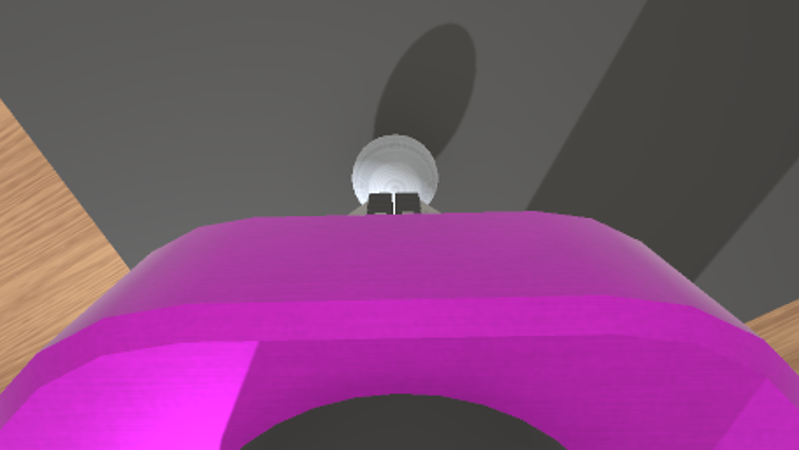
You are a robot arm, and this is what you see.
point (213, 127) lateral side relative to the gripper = left
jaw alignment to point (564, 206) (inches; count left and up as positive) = (-3.5, -1.1)
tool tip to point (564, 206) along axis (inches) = 3.1
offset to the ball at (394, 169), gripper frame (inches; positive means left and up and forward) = (0.0, 0.0, 1.7)
